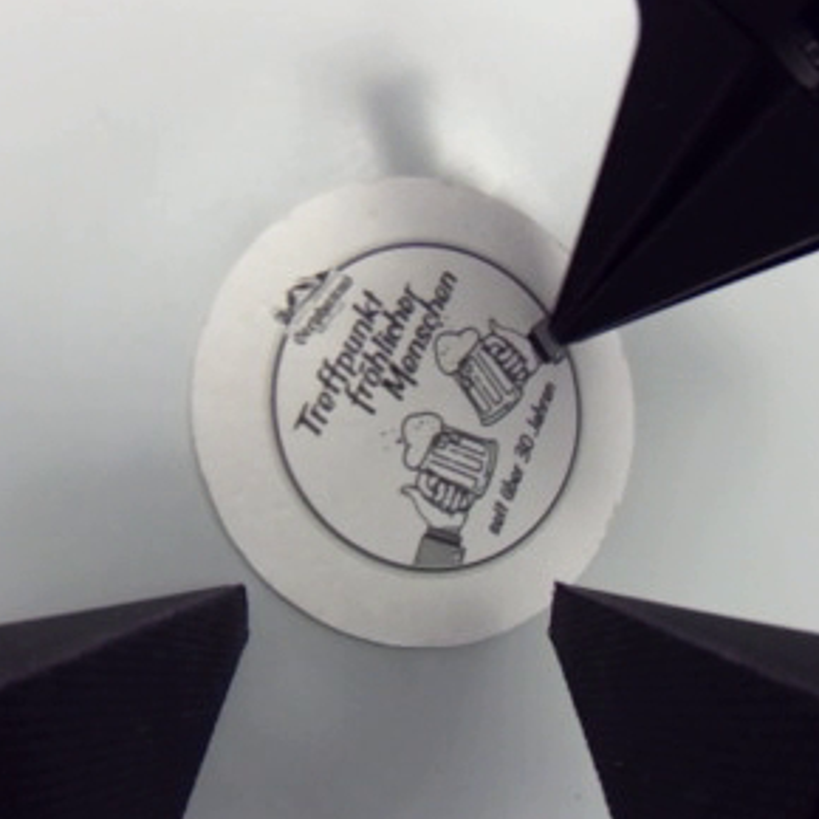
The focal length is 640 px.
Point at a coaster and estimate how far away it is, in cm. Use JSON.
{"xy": [413, 453], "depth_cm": 13.2}
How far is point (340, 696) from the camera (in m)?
0.12
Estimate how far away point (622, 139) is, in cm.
9.6
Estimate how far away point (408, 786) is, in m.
0.12
